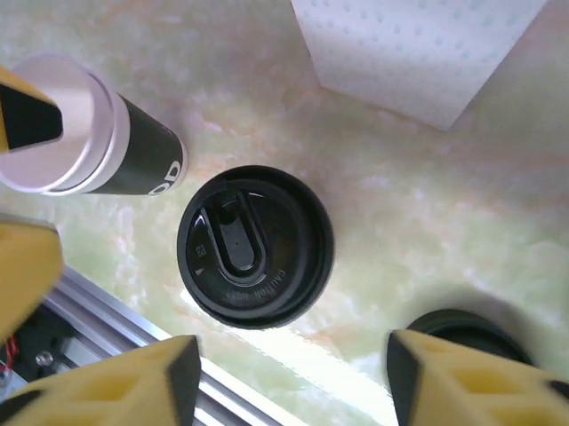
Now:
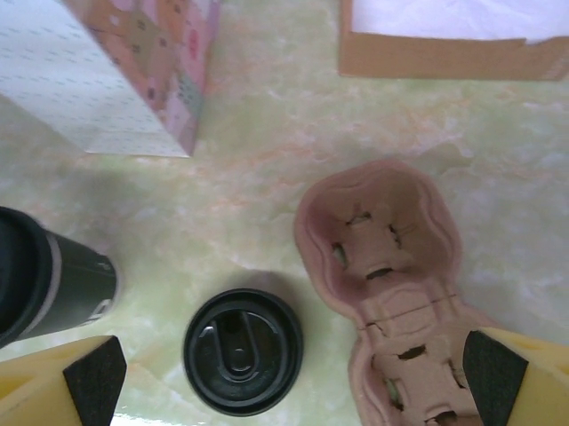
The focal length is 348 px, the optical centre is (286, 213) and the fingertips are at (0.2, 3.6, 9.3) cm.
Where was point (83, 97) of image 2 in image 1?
[411, 52]
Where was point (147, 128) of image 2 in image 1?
[441, 97]
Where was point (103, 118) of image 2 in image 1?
[400, 74]
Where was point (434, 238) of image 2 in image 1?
out of view
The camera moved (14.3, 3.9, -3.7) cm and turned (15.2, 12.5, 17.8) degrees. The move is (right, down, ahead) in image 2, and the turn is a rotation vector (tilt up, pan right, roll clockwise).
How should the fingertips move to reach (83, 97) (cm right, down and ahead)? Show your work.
Match in image 1: (411, 52)
Lens distortion: small
With the camera's turn undone = (411, 52) rotated by (-15.2, -12.5, -17.8) degrees = (290, 142)
Disparity in x = 290 - 83 = 207 px
Pixels from centre = 290 - 286 = 4 px
Depth = (focal length * move right - pixels from centre * move ahead) / disparity = (348 * 14.3 - 4 * (-3.7)) / 207 = (4976.4 - (-14.8)) / 207 = 4991.2 / 207 = 24.1 cm
Right of the camera: about -14.3 cm
Down from the camera: about -8.2 cm
From the fingertips = (right, down, depth) - fingertips = (-14.3, -8.2, 24.1) - (0.2, 3.6, 9.3) = (-14.5, -11.8, 14.8) cm
Between the fingers? no
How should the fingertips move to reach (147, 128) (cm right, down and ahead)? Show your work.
Match in image 1: (441, 97)
Lens distortion: small
With the camera's turn undone = (441, 97) rotated by (-15.2, -12.5, -17.8) degrees = (328, 171)
Disparity in x = 328 - 147 = 181 px
Pixels from centre = 328 - 286 = 42 px
Depth = (focal length * move right - pixels from centre * move ahead) / disparity = (348 * 14.3 - 42 * (-3.7)) / 181 = (4976.4 - (-155.4)) / 181 = 5131.8 / 181 = 28.4 cm
Right of the camera: about -11.5 cm
Down from the camera: about -7.0 cm
From the fingertips = (right, down, depth) - fingertips = (-11.5, -7.0, 28.4) - (0.2, 3.6, 9.3) = (-11.7, -10.6, 19.1) cm
Between the fingers? no
